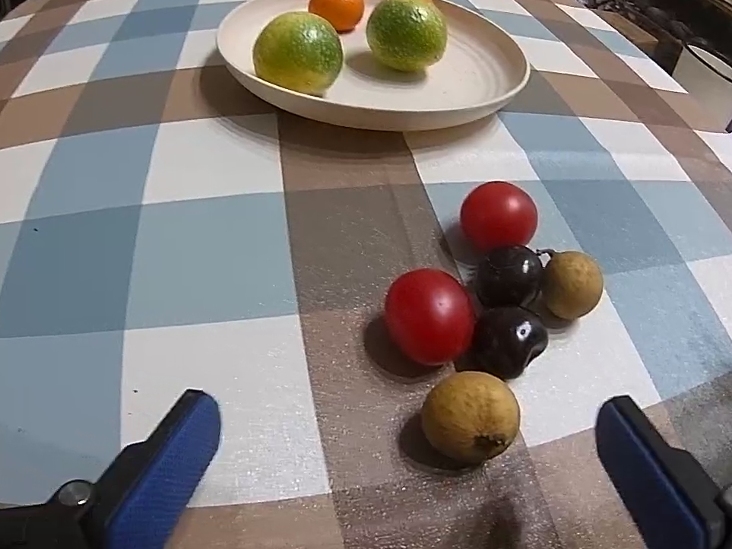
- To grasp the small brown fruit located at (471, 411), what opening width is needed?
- I'd say 2.8 cm.
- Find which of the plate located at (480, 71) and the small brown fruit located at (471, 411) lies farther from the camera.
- The plate lies farther out.
